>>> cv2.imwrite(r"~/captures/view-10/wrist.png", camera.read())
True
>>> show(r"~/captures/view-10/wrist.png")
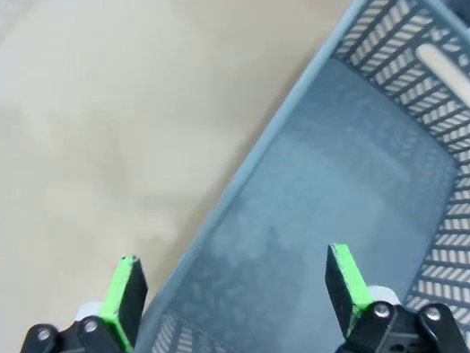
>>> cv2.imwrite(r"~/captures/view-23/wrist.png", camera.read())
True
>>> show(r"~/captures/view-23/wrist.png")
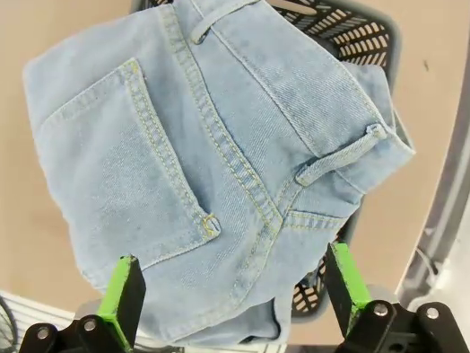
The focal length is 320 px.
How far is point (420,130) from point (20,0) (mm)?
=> 560 mm.
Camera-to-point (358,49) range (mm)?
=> 301 mm.
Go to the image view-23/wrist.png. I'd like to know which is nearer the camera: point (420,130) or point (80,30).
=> Point (80,30).
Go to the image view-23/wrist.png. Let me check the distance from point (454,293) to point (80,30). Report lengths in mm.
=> 1743 mm.
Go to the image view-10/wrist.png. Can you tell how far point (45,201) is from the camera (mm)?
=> 246 mm.
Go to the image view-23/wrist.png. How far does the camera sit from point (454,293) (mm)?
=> 1276 mm.
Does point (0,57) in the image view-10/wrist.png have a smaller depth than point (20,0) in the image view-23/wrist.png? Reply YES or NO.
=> YES.
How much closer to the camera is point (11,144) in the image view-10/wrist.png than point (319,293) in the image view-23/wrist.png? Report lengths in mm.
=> 63 mm.
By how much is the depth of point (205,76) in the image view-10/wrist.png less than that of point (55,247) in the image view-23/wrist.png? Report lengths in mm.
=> 125 mm.
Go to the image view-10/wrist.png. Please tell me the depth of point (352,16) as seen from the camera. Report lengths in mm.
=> 168 mm.
